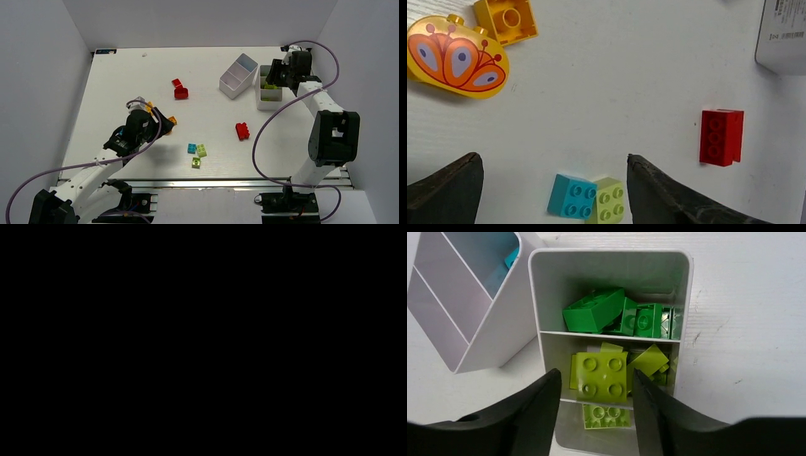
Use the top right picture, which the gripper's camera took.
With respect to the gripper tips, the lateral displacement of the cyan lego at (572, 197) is 1.0 cm to the right.
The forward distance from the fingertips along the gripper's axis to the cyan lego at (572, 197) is 4.3 cm.
